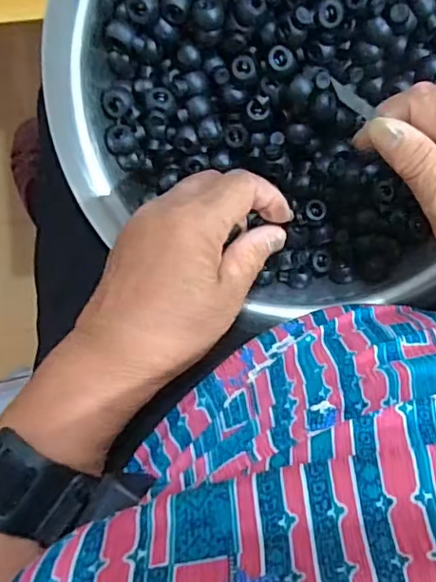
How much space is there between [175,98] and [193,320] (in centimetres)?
14.3

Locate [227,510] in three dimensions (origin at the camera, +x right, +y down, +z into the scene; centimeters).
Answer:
(0.4, 7.5, 19.3)

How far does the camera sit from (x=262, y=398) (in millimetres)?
265

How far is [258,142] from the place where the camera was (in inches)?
14.35

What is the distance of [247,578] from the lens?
16.9 centimetres

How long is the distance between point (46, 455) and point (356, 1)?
11.13 inches

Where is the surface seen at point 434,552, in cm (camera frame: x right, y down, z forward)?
(6.5, 7.8, 16.2)

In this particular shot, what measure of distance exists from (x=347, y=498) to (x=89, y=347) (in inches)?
5.96

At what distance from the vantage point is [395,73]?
13.56 inches

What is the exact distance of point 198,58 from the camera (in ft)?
1.140

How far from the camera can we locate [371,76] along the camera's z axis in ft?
1.127

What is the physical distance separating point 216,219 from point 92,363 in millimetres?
94

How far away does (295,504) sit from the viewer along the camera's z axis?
0.189 meters

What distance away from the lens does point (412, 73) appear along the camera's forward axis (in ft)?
1.122

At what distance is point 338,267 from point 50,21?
0.224m

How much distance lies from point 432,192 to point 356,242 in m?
0.113

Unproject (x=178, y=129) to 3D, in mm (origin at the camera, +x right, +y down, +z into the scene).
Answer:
(-23, -99, 359)

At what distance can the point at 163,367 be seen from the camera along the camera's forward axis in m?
0.284
